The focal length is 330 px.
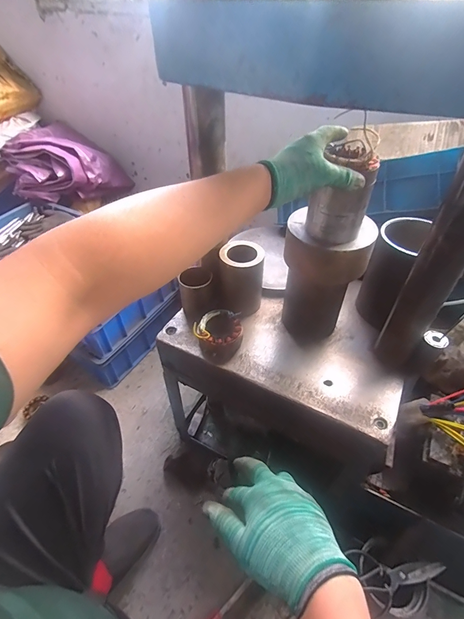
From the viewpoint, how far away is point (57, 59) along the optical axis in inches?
49.40

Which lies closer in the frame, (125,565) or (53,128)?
(125,565)

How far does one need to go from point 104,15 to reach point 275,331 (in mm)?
1180

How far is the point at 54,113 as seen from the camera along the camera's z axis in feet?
4.759

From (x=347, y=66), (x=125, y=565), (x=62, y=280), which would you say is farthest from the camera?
(x=125, y=565)

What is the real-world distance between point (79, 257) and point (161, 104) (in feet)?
3.742

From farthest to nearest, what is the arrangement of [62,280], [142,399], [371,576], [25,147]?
[25,147], [142,399], [371,576], [62,280]

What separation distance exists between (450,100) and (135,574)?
3.325 ft

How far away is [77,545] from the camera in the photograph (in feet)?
1.510

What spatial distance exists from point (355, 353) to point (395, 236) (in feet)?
0.930

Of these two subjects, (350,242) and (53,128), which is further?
(53,128)

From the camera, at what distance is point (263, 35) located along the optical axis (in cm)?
35.3

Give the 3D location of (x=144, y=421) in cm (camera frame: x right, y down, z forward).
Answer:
(-26.9, 34.4, 101.2)

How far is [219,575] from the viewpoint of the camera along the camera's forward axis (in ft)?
2.454

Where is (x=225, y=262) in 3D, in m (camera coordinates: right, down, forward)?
(-0.012, -0.090, 0.636)

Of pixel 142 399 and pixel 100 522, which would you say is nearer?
pixel 100 522

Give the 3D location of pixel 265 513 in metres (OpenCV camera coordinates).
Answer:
(0.035, 0.209, 0.338)

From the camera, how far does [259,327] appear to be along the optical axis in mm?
693

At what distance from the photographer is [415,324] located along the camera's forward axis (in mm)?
565

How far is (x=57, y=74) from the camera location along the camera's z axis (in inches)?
51.20

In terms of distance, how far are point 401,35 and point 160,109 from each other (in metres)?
1.080

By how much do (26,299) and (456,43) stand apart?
0.424m

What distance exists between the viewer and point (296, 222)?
1.864 feet
